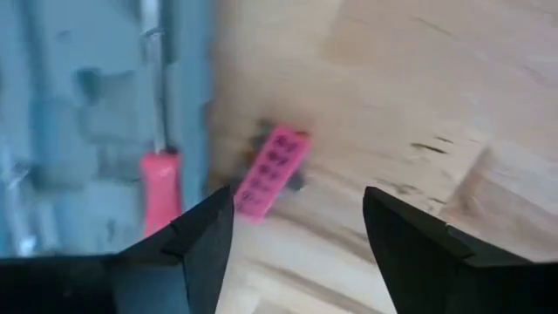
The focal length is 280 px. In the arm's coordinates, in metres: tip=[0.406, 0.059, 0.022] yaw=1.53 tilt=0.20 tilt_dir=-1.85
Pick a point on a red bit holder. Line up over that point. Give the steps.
Red bit holder: at (282, 155)
Where the gripper would land: (313, 175)
Gap right in the picture ~ -0.014 m
Gap up in the picture ~ 0.011 m
Picture right, in the arm's axes = (cos(yaw), sin(yaw)) = (cos(1.53), sin(1.53)) = (0.041, 0.999)
Picture up, in the arm's axes = (-sin(yaw), cos(yaw)) = (-0.999, 0.041)
Move = gap right * picture right + gap up * picture up = -0.014 * (0.041, 0.999) + 0.011 * (-0.999, 0.041) = (-0.012, -0.014) m
Target = tip + move = (0.406, 0.059) + (-0.012, -0.014) = (0.394, 0.045) m
Distance to move = sqrt((-0.012)**2 + (-0.014)**2) = 0.018 m
Already lined up (within 0.02 m)? 0.018 < 0.02, so yes
